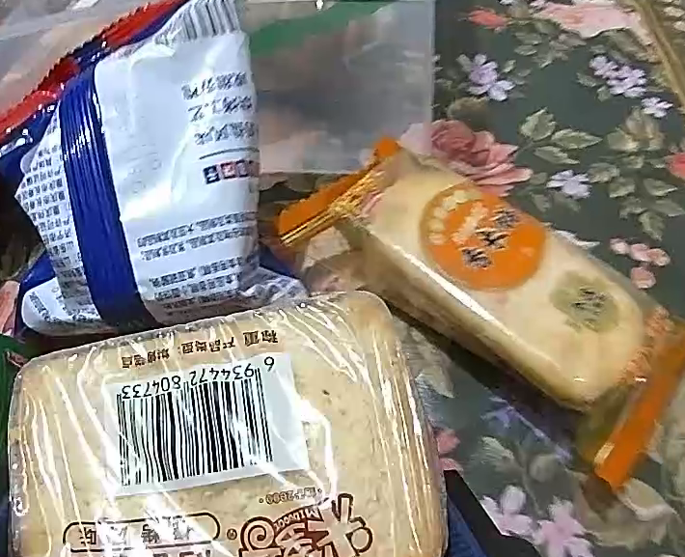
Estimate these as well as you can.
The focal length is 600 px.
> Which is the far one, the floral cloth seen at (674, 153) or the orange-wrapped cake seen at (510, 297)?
The floral cloth.
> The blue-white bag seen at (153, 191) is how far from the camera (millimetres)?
126 millimetres.
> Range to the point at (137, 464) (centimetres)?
9.0 centimetres.
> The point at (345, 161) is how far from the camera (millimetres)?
196 millimetres.
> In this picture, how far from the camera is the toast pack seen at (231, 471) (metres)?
0.090 metres.
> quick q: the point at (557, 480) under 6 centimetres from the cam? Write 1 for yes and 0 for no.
0
